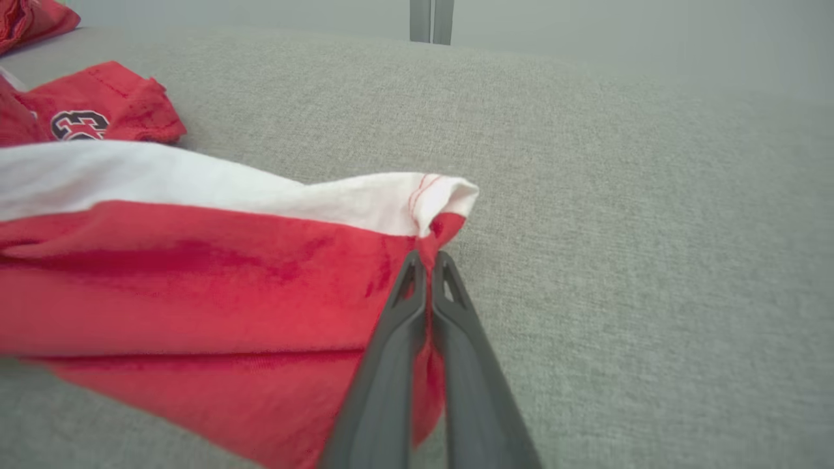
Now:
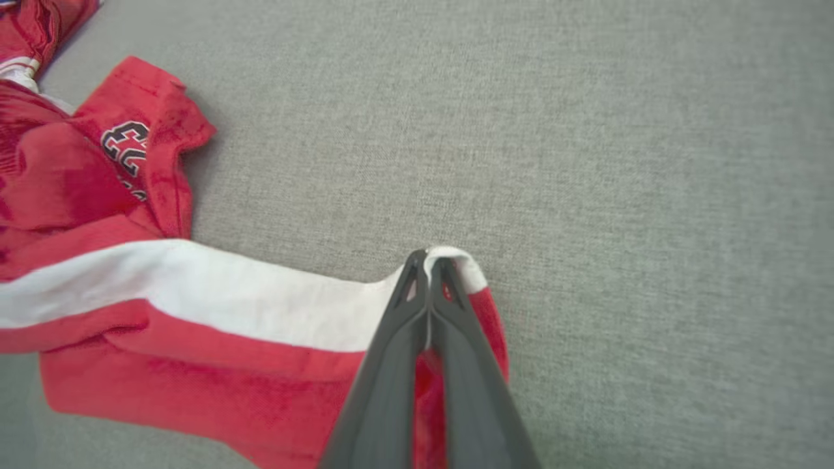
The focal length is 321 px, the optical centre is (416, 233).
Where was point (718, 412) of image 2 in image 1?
[646, 400]
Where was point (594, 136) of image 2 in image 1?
[531, 190]
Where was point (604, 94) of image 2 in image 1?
[537, 165]
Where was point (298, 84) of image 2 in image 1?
[285, 118]
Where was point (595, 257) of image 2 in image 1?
[537, 272]
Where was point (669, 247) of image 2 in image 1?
[591, 269]
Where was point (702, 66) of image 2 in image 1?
[601, 159]
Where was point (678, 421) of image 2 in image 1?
[616, 410]
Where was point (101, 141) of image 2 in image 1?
[53, 118]
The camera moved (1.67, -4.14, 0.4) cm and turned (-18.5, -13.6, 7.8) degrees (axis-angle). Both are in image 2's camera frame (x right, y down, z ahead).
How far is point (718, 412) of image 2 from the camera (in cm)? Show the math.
In image 1: (646, 400)
Lens distortion: too large to triangulate
Depth ≈ 8.9 cm
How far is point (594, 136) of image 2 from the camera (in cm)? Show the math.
In image 1: (531, 190)
Lens distortion: small
Corrected for the turn = (531, 190) rotated by (18.5, 13.6, -7.8) degrees = (632, 35)
Disparity in y = 35 − 136 = -101 px
Pixels from centre = 35 − 233 = -198 px
Depth = (focal length × move down − pixels from centre × move ahead) ÷ disparity = (321 × (-4.14) − (-198) × 0.4) ÷ (-101) = (-1328.94 − (-79.2)) ÷ (-101) = -1249.74 ÷ (-101) = 12.4 cm
